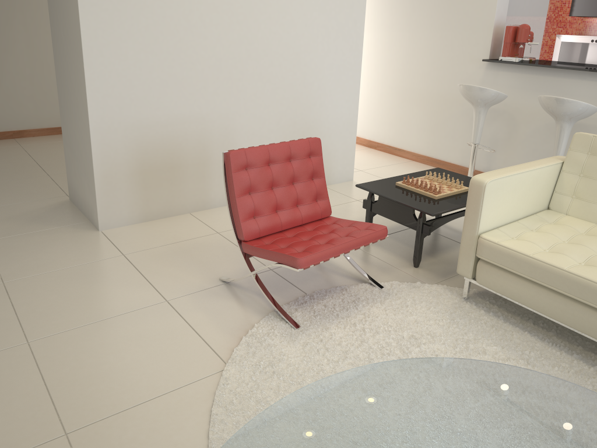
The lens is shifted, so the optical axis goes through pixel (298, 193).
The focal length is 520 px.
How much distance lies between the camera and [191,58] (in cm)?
380

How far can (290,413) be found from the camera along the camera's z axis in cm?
152

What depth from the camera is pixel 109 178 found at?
3679 mm

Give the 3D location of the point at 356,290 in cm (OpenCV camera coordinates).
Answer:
(34, 57, 305)

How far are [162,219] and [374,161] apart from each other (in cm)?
277

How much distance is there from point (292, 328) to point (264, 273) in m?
0.64

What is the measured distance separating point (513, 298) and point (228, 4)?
111 inches

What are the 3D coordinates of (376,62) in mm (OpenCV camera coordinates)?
(947, -1587, 6236)

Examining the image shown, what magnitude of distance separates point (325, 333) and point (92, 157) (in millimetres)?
2067

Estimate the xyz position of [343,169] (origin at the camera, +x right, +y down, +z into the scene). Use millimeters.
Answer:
(436, -235, 5050)

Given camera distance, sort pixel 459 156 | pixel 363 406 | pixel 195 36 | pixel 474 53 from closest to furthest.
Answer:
pixel 363 406 < pixel 195 36 < pixel 474 53 < pixel 459 156

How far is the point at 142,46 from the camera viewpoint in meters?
3.56

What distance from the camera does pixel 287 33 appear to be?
4238 mm

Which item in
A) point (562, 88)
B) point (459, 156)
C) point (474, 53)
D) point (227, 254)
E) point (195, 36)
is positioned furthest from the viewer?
point (459, 156)

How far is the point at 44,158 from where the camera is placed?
551cm

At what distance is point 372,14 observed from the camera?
6.16m

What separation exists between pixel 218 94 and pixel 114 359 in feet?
7.41

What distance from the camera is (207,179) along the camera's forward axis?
4.16 metres

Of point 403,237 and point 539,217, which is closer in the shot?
point 539,217

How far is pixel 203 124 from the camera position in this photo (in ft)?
13.1

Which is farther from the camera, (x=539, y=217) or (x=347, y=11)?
(x=347, y=11)

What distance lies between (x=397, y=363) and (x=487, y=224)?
1.34 meters

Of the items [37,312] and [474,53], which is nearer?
[37,312]
